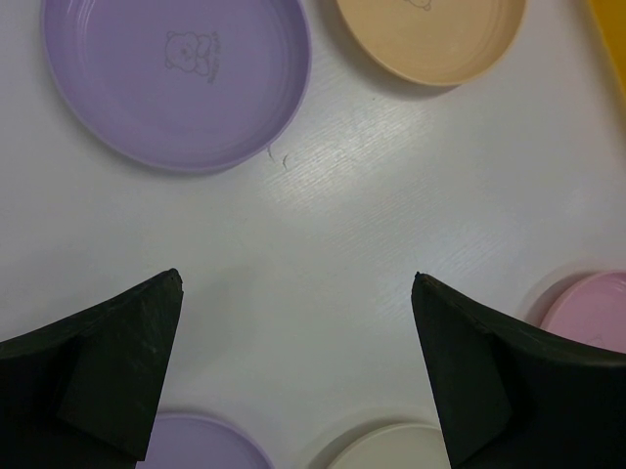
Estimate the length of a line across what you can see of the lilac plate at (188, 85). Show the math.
Physical size ≈ 18.7 cm
Edge pixels: (58, 85), (305, 85)
Apparent size = 305 − 58 = 247 px
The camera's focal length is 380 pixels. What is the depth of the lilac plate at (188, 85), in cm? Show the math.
Depth = focal length × physical size ÷ apparent size = 380 × 18.7 ÷ 247 = 28.8 cm
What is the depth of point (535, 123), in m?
0.403
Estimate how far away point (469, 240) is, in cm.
39.2
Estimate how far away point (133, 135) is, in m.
0.303
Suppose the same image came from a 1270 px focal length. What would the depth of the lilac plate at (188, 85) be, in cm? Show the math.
Depth = focal length × physical size ÷ apparent size = 1270 × 18.7 ÷ 247 = 96.1 cm
